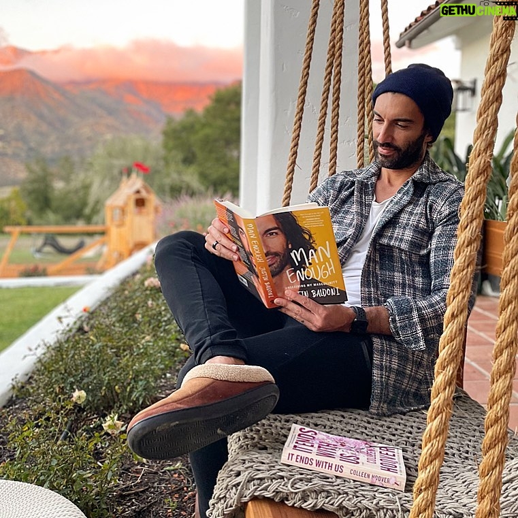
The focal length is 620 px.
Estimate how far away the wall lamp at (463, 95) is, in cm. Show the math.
Edges: (460, 79), (460, 111)
True size ~ 33.0 cm
Size in the image = 111 - 79 = 32 px
Depth = focal length * true size / size in the image = 620 * 33.0 / 32 = 639.4 cm
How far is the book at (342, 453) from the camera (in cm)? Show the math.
Edges: (285, 443), (405, 470)
True size ~ 24.6 cm
Size in the image = sqrt((405 - 285)**2 + (470 - 443)**2) = 123 px
Depth = focal length * true size / size in the image = 620 * 24.6 / 123 = 124.0 cm
